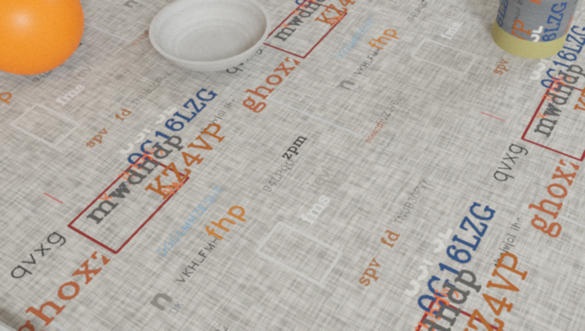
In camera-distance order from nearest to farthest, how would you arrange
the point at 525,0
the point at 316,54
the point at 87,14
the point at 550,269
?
1. the point at 550,269
2. the point at 525,0
3. the point at 316,54
4. the point at 87,14

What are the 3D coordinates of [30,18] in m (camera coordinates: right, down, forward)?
(-0.170, -0.095, 0.420)

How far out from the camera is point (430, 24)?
49.7 cm

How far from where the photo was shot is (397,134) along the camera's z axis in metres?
0.419

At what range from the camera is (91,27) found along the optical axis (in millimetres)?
508

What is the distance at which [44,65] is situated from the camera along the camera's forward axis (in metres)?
0.445

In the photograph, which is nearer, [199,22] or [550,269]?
[550,269]

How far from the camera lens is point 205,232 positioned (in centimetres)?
37.0

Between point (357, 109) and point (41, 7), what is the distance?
0.718 ft

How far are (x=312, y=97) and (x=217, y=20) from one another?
0.110 m

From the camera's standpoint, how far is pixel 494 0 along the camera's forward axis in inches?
20.33

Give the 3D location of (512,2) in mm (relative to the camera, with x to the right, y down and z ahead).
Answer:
(152, -113, 446)

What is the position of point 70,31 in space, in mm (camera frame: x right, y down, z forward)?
(-152, -92, 444)

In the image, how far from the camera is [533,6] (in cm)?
43.6

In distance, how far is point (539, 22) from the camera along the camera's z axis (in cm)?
44.3

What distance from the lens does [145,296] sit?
0.343 metres

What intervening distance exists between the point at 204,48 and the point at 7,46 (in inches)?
5.28

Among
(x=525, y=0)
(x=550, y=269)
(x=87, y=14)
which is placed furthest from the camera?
(x=87, y=14)

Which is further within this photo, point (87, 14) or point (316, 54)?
point (87, 14)

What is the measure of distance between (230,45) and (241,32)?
16 mm

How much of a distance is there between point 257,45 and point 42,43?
14.4 cm

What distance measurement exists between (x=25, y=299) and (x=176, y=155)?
0.124m
